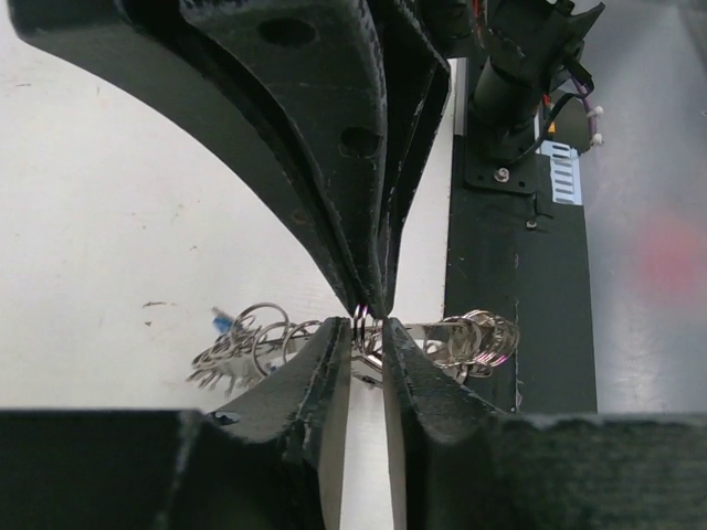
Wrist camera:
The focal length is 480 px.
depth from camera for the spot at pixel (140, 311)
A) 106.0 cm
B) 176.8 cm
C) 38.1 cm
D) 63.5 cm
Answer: C
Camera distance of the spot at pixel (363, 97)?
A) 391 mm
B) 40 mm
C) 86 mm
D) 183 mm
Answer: C
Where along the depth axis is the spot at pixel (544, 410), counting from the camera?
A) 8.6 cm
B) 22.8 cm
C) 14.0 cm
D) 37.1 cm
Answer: D
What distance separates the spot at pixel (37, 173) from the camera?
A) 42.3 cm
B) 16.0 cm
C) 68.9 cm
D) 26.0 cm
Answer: A
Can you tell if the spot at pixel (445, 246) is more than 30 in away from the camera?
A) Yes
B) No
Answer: B
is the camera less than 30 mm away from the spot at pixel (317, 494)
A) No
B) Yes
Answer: A
